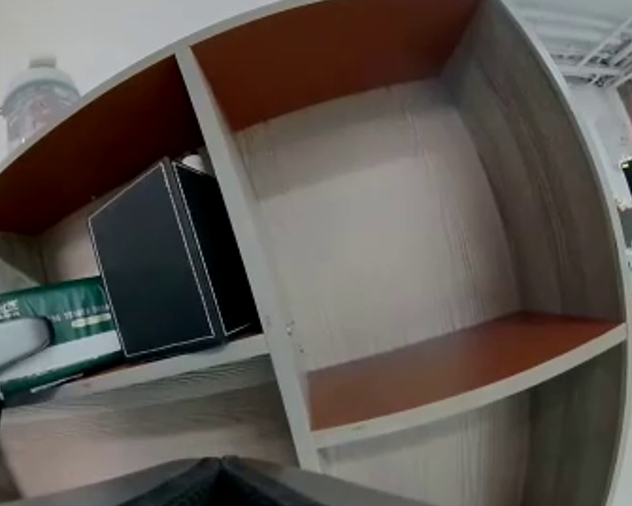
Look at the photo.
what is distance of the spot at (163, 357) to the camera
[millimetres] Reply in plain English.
The z-distance from the camera to the spot at (163, 357) is 151 millimetres.
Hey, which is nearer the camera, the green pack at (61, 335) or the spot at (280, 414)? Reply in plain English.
Between the green pack at (61, 335) and the spot at (280, 414), the lens is nearest to the green pack at (61, 335).
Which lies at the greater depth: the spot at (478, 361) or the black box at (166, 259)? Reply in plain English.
Checking the spot at (478, 361) against the black box at (166, 259), the farther from the camera turns out to be the spot at (478, 361).
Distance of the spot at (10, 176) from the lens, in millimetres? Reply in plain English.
The estimated depth of the spot at (10, 176) from the camera is 170 millimetres.
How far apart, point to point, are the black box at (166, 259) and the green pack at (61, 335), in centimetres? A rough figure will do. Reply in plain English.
Measured in 3D, the distance from the black box at (166, 259) to the green pack at (61, 335) is 11 centimetres.
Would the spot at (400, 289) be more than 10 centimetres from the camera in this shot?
Yes
